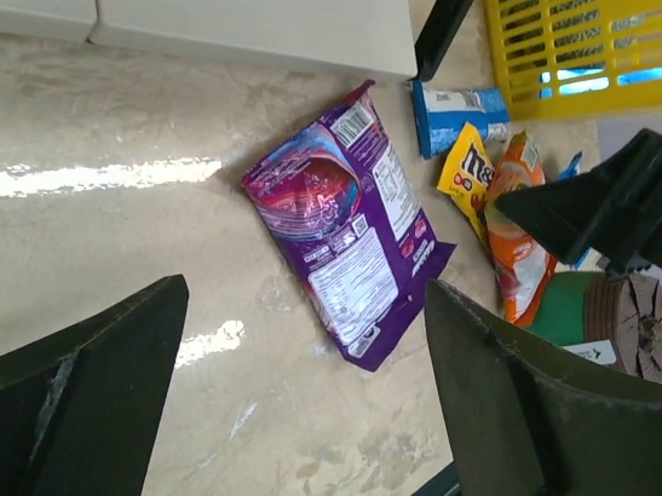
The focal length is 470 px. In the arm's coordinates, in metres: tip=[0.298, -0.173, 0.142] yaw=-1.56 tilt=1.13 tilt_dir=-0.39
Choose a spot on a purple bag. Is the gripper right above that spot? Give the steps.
Purple bag: at (337, 202)
Where the gripper would land: (153, 282)
Offset right in the image: about 0.100 m
Offset up in the image: about 0.049 m
Image right, in the arm's axes = (cos(yaw), sin(yaw)) = (cos(-1.56), sin(-1.56)) = (0.011, -1.000)
Image up, in the arm's axes = (-sin(yaw), cos(yaw)) = (1.000, 0.011)
Move = offset right * image right + offset up * image up = 0.100 * (0.011, -1.000) + 0.049 * (1.000, 0.011) = (0.050, -0.099) m
Goal = tip + move = (0.298, -0.173) + (0.050, -0.099) = (0.348, -0.272) m
Length of the move = sqrt(0.050^2 + (-0.099)^2) = 0.111 m
Lined up (within 0.02 m)? 0.111 >= 0.02, so no
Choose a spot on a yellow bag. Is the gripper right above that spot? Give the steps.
Yellow bag: at (468, 172)
Where the gripper would land: (153, 282)
Offset right in the image: about 0.258 m
Offset up in the image: about 0.092 m
Image right, in the arm's axes = (cos(yaw), sin(yaw)) = (cos(-1.56), sin(-1.56)) = (0.011, -1.000)
Image up, in the arm's axes = (-sin(yaw), cos(yaw)) = (1.000, 0.011)
Move = offset right * image right + offset up * image up = 0.258 * (0.011, -1.000) + 0.092 * (1.000, 0.011) = (0.095, -0.257) m
Goal = tip + move = (0.298, -0.173) + (0.095, -0.257) = (0.393, -0.430) m
Length of the move = sqrt(0.095^2 + (-0.257)^2) = 0.274 m
Lined up (within 0.02 m)? 0.274 >= 0.02, so no
